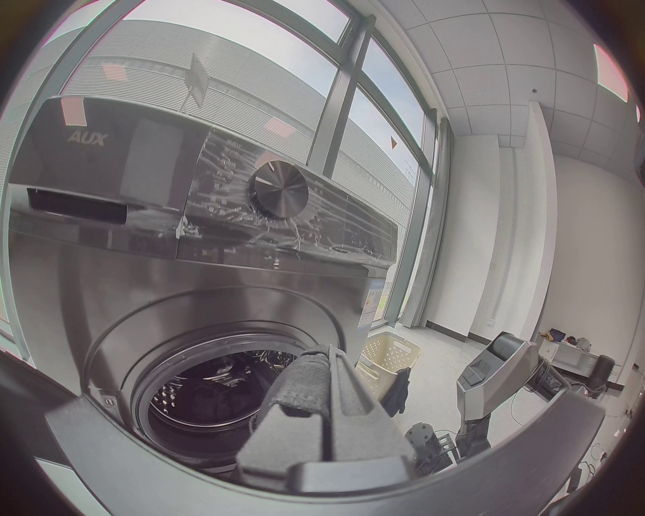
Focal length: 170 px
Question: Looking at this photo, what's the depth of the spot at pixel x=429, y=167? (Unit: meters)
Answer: 1.809 meters

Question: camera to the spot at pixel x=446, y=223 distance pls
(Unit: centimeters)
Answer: 200.1 centimeters

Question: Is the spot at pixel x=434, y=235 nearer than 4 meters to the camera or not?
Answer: yes

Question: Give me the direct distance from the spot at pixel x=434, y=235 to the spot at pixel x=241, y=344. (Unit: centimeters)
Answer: 223.4 centimeters

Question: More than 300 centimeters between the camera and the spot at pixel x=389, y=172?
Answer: no

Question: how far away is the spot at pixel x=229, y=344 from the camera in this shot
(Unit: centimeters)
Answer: 17.7 centimeters

